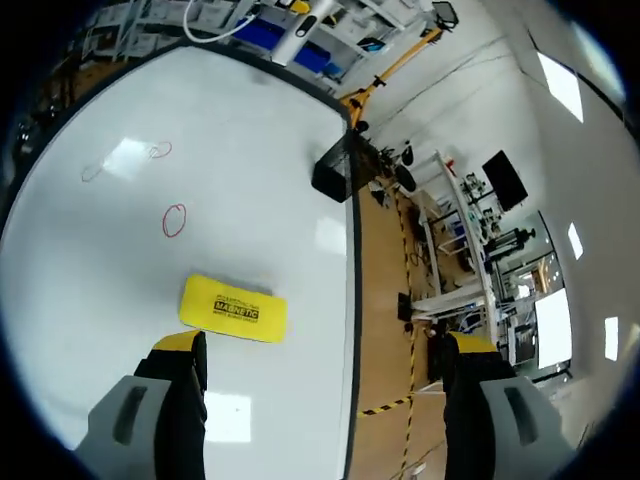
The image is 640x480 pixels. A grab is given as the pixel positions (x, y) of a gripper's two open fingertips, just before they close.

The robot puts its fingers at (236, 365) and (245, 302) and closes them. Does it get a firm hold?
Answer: No

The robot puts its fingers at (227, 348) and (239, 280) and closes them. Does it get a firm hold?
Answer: Yes

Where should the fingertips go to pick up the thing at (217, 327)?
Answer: [[227, 346], [237, 282]]

